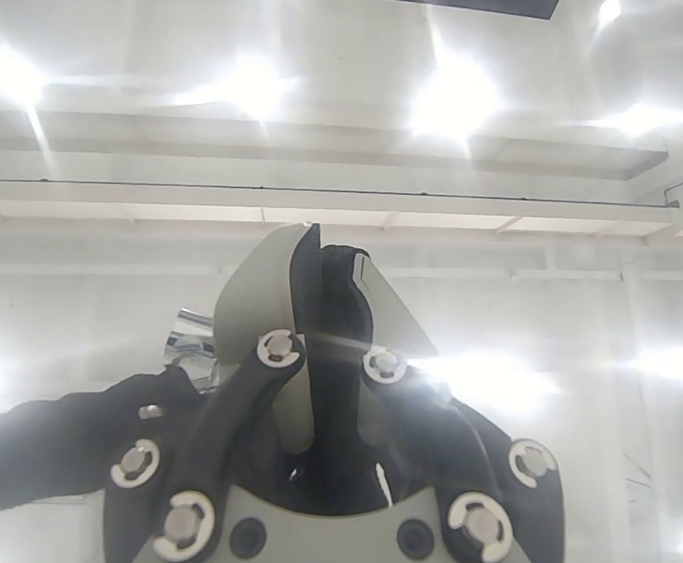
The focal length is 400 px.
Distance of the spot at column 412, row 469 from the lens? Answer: 0.08 m
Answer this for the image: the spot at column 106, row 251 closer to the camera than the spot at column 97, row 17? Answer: No
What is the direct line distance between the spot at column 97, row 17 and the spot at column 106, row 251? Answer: 2.83 m
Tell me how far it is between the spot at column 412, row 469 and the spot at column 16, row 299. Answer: 6.70 m
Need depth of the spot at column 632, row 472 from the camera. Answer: 3.92 m
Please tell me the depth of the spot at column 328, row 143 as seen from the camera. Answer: 4.85 m
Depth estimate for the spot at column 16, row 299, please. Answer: 5.12 m
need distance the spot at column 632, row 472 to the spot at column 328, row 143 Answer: 4.88 m
